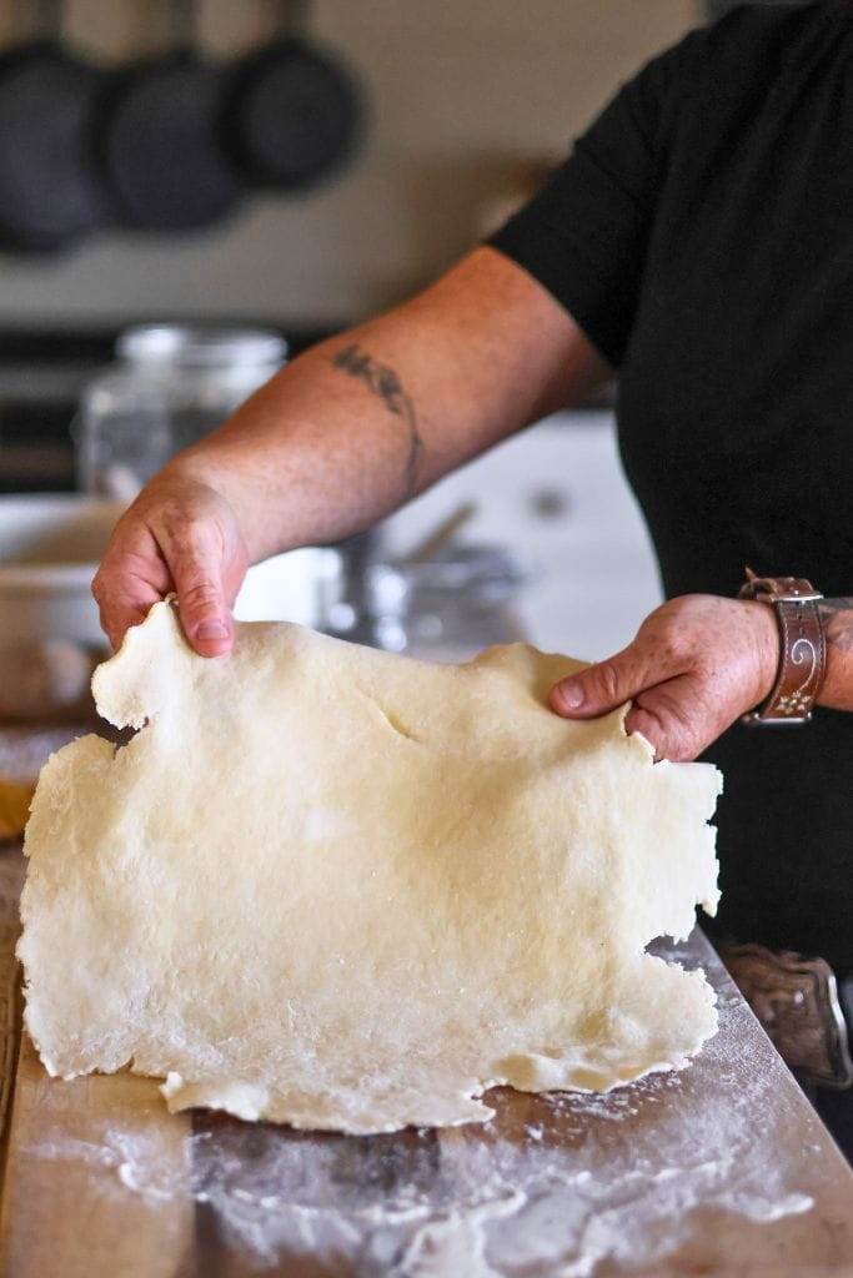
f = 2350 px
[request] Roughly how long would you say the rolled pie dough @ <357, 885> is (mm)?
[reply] I'd say 314 mm.
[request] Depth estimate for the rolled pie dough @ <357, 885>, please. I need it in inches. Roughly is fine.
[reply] The camera is 43 in from the rolled pie dough @ <357, 885>.
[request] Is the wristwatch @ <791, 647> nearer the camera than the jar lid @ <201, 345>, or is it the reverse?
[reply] The nearer one is the wristwatch.
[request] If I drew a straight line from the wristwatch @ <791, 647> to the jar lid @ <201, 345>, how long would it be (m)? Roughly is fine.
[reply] That's roughly 0.94 m.
